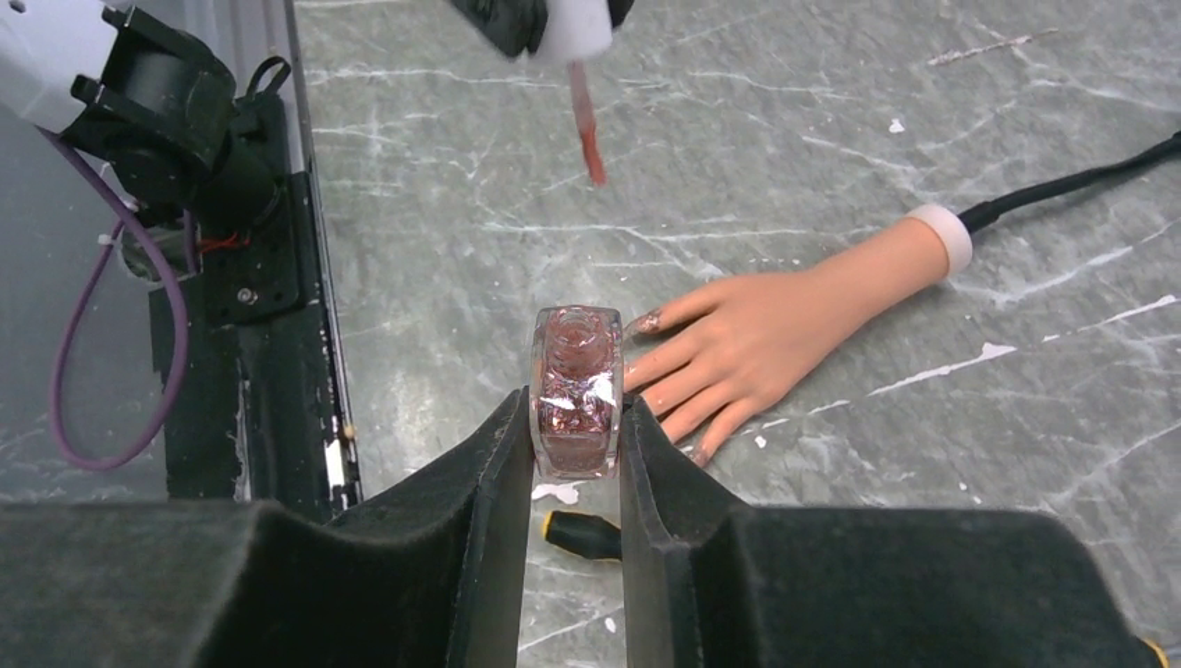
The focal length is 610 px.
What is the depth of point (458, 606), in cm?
6.7
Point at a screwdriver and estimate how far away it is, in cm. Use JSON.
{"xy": [575, 532], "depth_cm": 35.0}
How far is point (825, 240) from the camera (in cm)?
42.1
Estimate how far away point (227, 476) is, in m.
0.396
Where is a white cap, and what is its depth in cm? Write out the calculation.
Location: (575, 38)
Edges: (543, 32), (612, 32)
Size in pixels = 612 - 543 = 69 px
Actual size ≈ 1.3 cm
Distance from the camera = focal length · actual size / size in pixels = 610 · 1.3 / 69 = 11.5 cm
